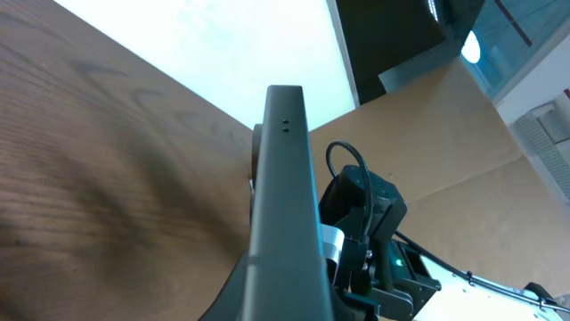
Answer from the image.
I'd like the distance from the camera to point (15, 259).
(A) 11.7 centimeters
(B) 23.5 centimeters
B
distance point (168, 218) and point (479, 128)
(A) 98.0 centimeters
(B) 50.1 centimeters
A
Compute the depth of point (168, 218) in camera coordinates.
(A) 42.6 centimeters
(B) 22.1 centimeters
A
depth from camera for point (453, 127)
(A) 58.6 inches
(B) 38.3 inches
B
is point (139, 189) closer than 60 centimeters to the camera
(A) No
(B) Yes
B
